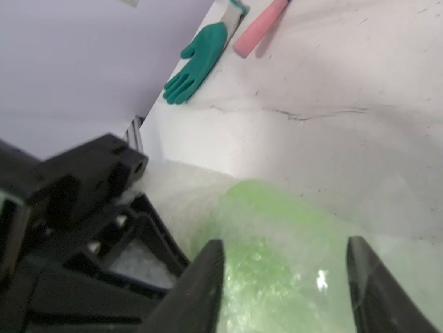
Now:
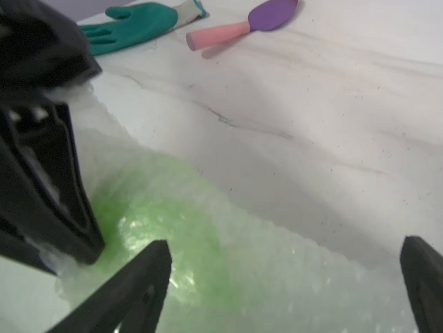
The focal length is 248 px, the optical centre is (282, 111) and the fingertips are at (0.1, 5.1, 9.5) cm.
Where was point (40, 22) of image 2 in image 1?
[64, 178]
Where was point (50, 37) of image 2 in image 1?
[77, 182]
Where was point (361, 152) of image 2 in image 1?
out of view
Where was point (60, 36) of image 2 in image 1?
[81, 178]
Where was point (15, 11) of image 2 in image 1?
[36, 189]
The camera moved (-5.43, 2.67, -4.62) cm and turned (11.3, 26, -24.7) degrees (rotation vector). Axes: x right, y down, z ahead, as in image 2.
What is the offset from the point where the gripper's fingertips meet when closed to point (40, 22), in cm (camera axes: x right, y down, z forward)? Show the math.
In image 1: (64, 178)
Lens distortion: small
Corrected for the turn = (64, 178) rotated by (-11.3, -26, 24.7) degrees = (-386, 79)
Shift in x = -386 − 40 = -426 px
Pixels from centre = -386 − 282 = -668 px
Depth = (focal length × move right − pixels from centre × move ahead) / shift = (248 × (-5.43) − (-668) × (-4.62)) / (-426) = (-1346.64 − 3086.16) / (-426) = -4432.8 / (-426) = 10.4 cm
Right of the camera ≈ -10.2 cm
Down from the camera ≈ -3.5 cm
From the fingertips = (right, down, depth) − fingertips = (-10.2, -3.5, 10.4) − (0.1, 5.1, 9.5) = (-10.3, -8.6, 0.9) cm
Between the fingers? no
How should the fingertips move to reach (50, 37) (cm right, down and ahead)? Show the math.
In image 1: (77, 182)
Lens distortion: small
Corrected for the turn = (77, 182) rotated by (-11.3, -26, 24.7) degrees = (-347, 99)
Shift in x = -347 − 50 = -397 px
Pixels from centre = -347 − 282 = -629 px
Depth = (focal length × move right − pixels from centre × move ahead) / shift = (248 × (-5.43) − (-629) × (-4.62)) / (-397) = (-1346.64 − 2905.98) / (-397) = -4252.62 / (-397) = 10.7 cm
Right of the camera ≈ -10.0 cm
Down from the camera ≈ -3.0 cm
From the fingertips = (right, down, depth) − fingertips = (-10.0, -3.0, 10.7) − (0.1, 5.1, 9.5) = (-10.1, -8.1, 1.2) cm
Between the fingers? no
